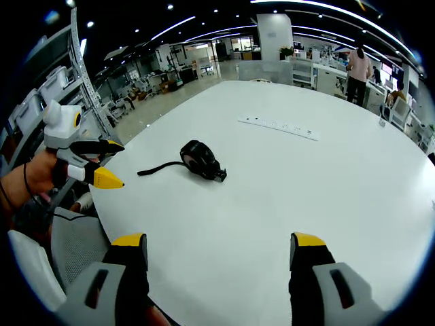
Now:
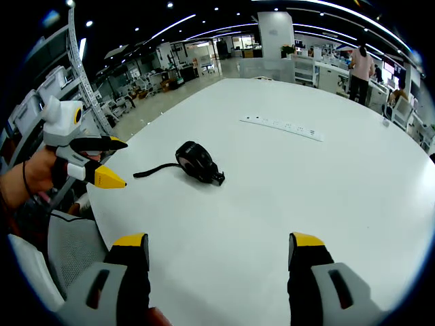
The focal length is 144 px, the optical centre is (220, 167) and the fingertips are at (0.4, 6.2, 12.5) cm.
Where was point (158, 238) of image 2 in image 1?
[156, 236]
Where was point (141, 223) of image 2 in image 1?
[141, 221]
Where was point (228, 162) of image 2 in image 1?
[230, 162]
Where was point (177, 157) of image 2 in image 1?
[181, 155]
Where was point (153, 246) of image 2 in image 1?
[152, 245]
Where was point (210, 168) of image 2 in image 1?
[213, 166]
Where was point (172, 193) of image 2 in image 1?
[176, 190]
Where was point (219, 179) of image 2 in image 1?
[221, 176]
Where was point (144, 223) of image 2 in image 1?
[144, 221]
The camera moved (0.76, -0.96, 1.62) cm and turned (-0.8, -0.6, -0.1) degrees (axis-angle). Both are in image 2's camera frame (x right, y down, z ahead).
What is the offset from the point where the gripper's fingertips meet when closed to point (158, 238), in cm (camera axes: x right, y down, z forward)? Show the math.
In image 1: (156, 236)
Lens distortion: too large to triangulate
Depth: about 25.3 cm
Right of the camera: about -12.9 cm
Down from the camera: about 14.5 cm
From the fingertips = (right, down, depth) - fingertips = (-12.9, 14.5, 25.3) - (0.4, 6.2, 12.5) = (-13.3, 8.3, 12.8) cm
Would the fingertips close on that exact spot? no
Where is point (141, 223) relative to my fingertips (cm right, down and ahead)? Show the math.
In image 1: (141, 221)
Lens distortion: too large to triangulate
Depth: about 28.2 cm
Right of the camera: about -18.5 cm
Down from the camera: about 12.9 cm
From the fingertips = (right, down, depth) - fingertips = (-18.5, 12.9, 28.2) - (0.4, 6.2, 12.5) = (-18.9, 6.7, 15.7) cm
Would the fingertips close on that exact spot? no
